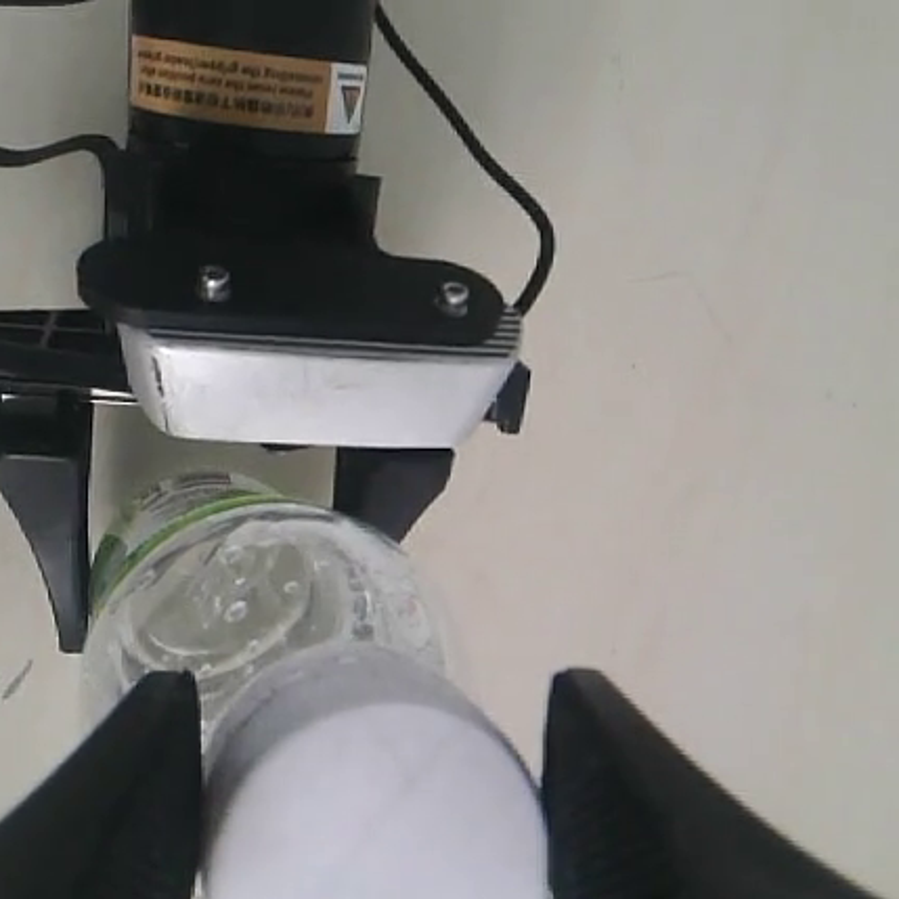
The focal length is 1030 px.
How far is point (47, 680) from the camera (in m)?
0.33
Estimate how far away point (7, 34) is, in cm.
33.8
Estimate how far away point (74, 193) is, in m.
0.34
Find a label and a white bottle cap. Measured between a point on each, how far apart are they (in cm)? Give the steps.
Label: at (179, 78), depth ~ 23.4 cm
White bottle cap: at (374, 858), depth ~ 10.3 cm
Offset across the image ~ 13.3 cm
Depth offset = 23.4 - 10.3 = 13.1 cm
Total distance = sqrt(offset across the image**2 + depth offset**2) = sqrt(13.3**2 + 13.1**2) = 18.7 cm
